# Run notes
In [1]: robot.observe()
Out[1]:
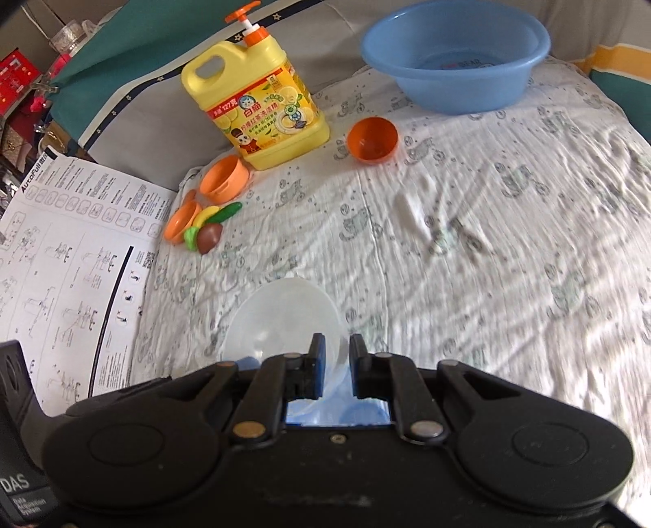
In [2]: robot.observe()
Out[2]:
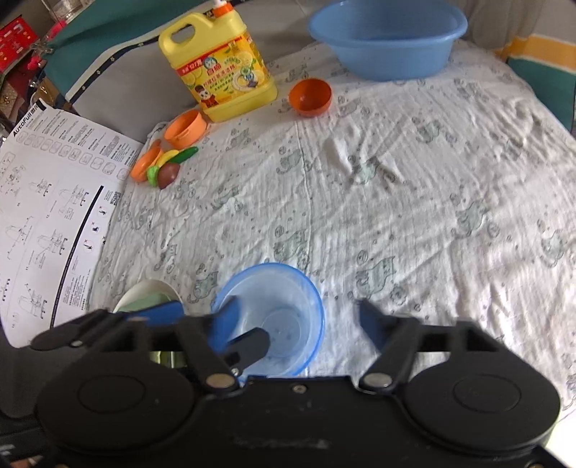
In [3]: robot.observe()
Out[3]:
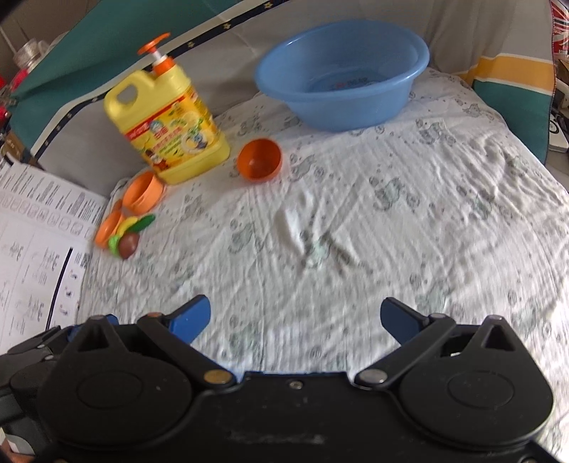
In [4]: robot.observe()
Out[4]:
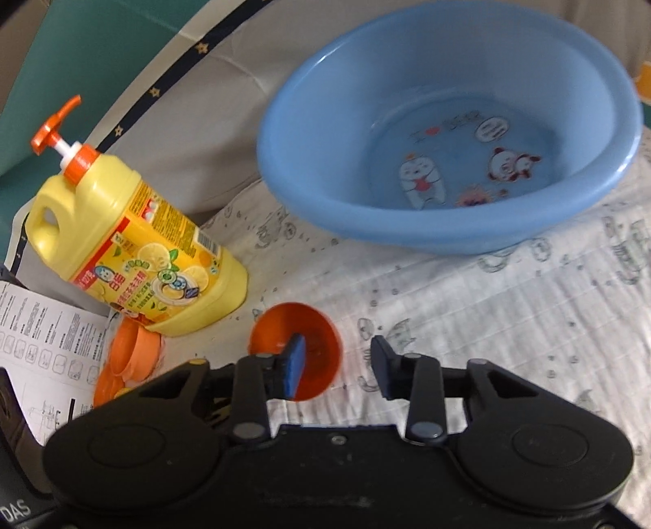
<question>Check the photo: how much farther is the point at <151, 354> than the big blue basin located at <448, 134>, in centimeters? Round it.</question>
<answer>6cm</answer>
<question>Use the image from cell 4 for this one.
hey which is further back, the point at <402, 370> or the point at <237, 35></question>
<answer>the point at <237, 35></answer>
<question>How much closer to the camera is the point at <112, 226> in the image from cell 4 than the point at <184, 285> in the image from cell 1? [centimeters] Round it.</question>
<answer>26cm</answer>
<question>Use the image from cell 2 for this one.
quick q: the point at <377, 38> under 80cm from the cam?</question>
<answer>yes</answer>
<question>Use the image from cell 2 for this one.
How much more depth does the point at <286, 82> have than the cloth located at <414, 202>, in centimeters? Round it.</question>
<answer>20cm</answer>
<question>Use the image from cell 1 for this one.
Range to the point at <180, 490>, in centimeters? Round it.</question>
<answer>4cm</answer>
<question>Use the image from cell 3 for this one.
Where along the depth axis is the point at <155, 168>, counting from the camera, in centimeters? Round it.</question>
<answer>43cm</answer>
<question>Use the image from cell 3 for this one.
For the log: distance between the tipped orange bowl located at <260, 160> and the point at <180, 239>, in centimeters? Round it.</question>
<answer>17cm</answer>
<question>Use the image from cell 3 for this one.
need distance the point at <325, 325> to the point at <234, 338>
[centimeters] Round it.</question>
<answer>10cm</answer>
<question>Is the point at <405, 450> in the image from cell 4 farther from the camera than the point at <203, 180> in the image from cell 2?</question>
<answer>no</answer>
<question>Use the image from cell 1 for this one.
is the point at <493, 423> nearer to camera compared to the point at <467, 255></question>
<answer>yes</answer>
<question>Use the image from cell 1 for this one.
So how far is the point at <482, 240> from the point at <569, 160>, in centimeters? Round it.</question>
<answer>16cm</answer>
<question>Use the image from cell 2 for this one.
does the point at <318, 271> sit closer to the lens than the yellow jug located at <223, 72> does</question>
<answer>yes</answer>
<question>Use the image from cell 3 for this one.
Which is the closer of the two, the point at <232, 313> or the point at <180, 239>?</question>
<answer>the point at <232, 313></answer>
